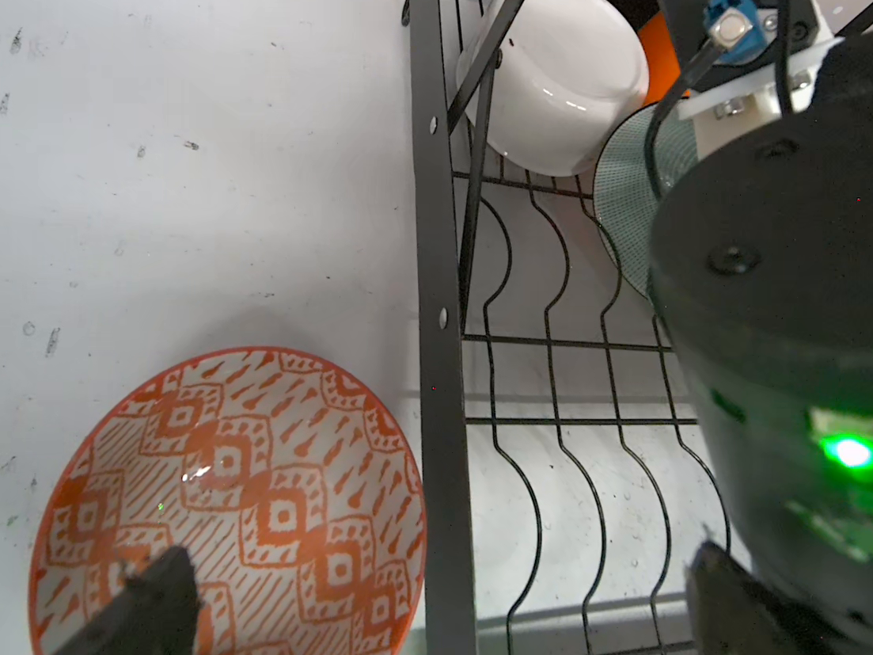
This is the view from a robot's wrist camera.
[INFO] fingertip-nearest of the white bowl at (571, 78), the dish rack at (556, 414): The dish rack
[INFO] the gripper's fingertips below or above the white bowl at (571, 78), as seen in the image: Below
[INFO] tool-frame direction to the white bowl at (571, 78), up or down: Up
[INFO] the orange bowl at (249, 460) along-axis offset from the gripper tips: 103 millimetres
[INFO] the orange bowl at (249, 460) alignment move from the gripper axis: Left: 76 millimetres / down: 79 millimetres
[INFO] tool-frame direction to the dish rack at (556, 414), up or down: Down
